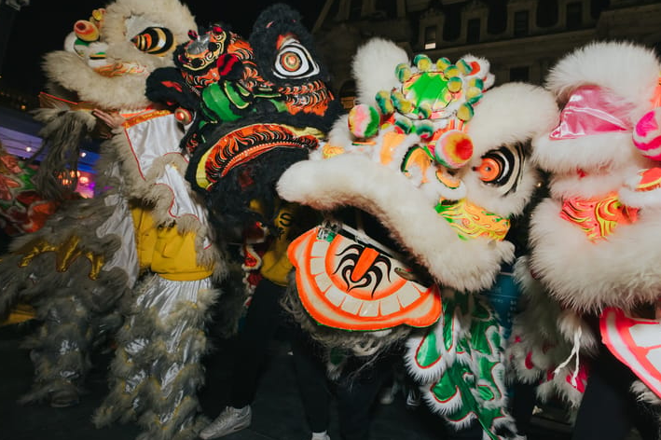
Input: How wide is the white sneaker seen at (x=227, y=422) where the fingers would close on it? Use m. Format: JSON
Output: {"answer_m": 0.11}
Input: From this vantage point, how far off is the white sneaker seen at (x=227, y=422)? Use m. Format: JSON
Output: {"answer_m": 1.75}
